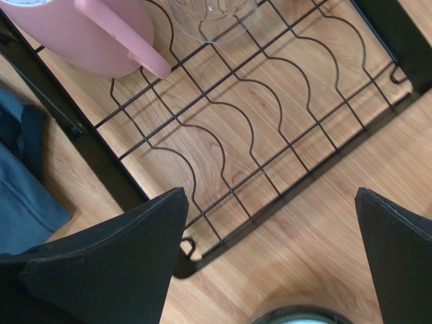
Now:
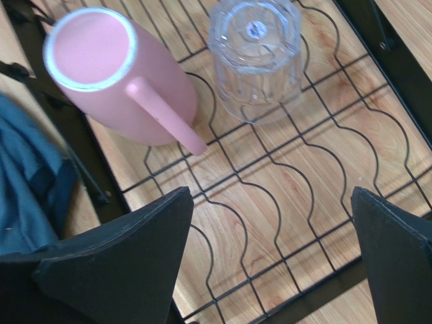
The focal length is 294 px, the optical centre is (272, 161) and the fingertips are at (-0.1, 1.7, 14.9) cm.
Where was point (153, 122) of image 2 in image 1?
[110, 42]
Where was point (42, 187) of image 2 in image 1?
[8, 134]
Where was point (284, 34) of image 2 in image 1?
out of view
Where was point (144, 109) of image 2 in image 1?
[98, 24]
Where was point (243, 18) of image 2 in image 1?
out of view
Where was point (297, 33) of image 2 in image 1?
out of view
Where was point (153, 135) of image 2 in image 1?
[113, 63]
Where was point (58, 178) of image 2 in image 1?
[23, 124]
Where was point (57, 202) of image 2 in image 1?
[29, 148]
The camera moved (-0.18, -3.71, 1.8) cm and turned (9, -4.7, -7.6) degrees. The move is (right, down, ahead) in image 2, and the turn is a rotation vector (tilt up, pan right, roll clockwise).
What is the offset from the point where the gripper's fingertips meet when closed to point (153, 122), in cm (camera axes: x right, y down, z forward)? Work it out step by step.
In image 1: (110, 42)
Lens distortion: small
Without the rotation = (110, 42) rotated by (-9, 4.7, 7.6) degrees = (160, 79)
Disparity in y = 79 - 122 = -43 px
Pixels from centre = 79 - 161 = -82 px
Depth = (focal length · move down - pixels from centre · move ahead) / disparity = (294 · (-3.71) - (-82) · 1.8) / (-43) = (-1090.74 - (-147.6)) / (-43) = -943.14 / (-43) = 21.9 cm
Right of the camera = (x - centre x) · depth / focal length = (153 - 272) · 21.9 / 294 = -8.9 cm
Down from the camera = (y - centre y) · depth / focal length = (122 - 161) · 21.9 / 294 = -2.9 cm
From the fingertips = (right, down, depth) - fingertips = (-8.9, -2.9, 21.9) - (-0.1, 1.7, 14.9) = (-8.8, -4.6, 7.0) cm
Between the fingers? no
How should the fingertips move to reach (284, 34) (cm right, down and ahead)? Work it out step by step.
In image 1: out of view, so can't triangulate
Depth by eye ≈ 19.9 cm
Right of the camera = (x - centre x) · depth / focal length = (284 - 272) · 19.9 / 294 = 0.8 cm
Down from the camera = (y - centre y) · depth / focal length = (34 - 161) · 19.9 / 294 = -8.6 cm
From the fingertips = (right, down, depth) - fingertips = (0.8, -8.6, 19.9) - (-0.1, 1.7, 14.9) = (0.9, -10.3, 5.0) cm
Between the fingers? no
